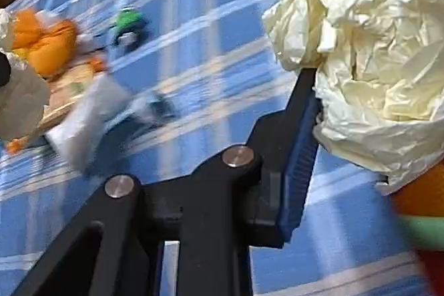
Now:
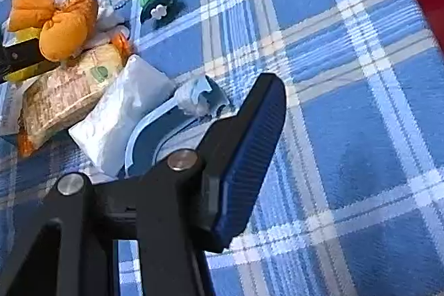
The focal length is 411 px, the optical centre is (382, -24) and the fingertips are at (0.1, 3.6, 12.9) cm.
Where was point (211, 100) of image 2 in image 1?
[160, 110]
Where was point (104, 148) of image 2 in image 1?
[72, 148]
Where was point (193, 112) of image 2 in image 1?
[145, 119]
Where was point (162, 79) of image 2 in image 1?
[123, 93]
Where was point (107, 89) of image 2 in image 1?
[79, 100]
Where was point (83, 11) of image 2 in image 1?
[65, 36]
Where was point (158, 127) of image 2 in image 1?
[118, 131]
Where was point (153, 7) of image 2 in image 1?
[122, 34]
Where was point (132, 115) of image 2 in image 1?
[97, 122]
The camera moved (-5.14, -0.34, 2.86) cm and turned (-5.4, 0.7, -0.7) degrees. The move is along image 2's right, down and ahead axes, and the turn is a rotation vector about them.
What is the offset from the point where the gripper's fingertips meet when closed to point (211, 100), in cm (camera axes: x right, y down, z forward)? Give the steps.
Same point in image 1: (160, 110)
Lens distortion: too large to triangulate
Estimated depth: about 18.9 cm
Right of the camera: about -8.7 cm
Down from the camera: about 6.3 cm
From the fingertips = (right, down, depth) - fingertips = (-8.7, 6.3, 18.9) - (0.1, 3.6, 12.9) = (-8.8, 2.7, 6.0) cm
Would closing now pinch that exact spot? no
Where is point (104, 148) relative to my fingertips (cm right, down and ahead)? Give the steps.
Same point in image 1: (72, 148)
Lens distortion: too large to triangulate
Estimated depth: about 17.0 cm
Right of the camera: about -15.1 cm
Down from the camera: about 9.3 cm
From the fingertips = (right, down, depth) - fingertips = (-15.1, 9.3, 17.0) - (0.1, 3.6, 12.9) = (-15.2, 5.7, 4.1) cm
Would closing now pinch that exact spot? no
